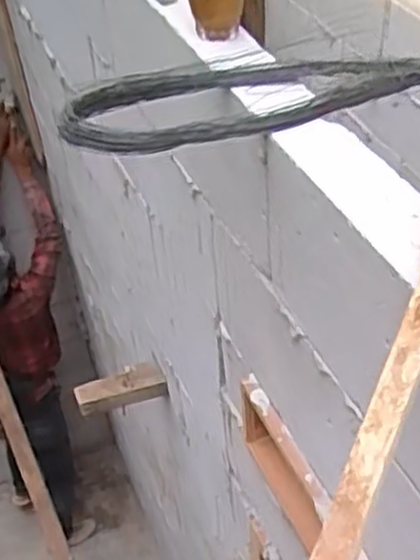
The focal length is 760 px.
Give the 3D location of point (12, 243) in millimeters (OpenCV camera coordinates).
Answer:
(-698, -118, 2833)

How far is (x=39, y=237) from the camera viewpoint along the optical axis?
2.80m

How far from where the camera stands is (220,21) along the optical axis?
93.7 centimetres

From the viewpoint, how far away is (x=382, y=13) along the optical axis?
2.23 m

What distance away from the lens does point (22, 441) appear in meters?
2.63

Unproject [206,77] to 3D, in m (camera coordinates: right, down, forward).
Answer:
(-0.001, -0.209, 0.835)

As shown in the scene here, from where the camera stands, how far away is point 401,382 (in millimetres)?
468

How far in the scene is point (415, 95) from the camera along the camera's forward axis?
1986 mm

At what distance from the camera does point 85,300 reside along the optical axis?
2.95m

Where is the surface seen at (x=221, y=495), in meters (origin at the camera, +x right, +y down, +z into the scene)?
(0.027, 0.514, 1.762)

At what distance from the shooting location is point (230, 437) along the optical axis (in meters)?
1.33

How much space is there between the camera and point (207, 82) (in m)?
0.83
